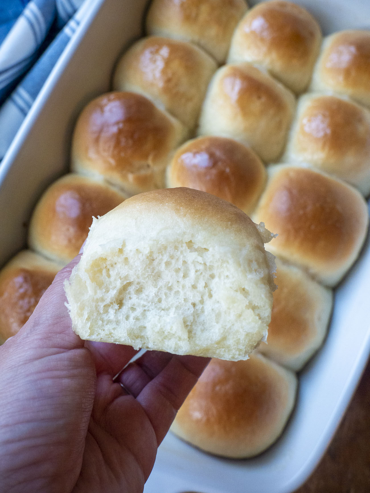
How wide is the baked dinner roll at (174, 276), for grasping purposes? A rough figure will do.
7 cm.
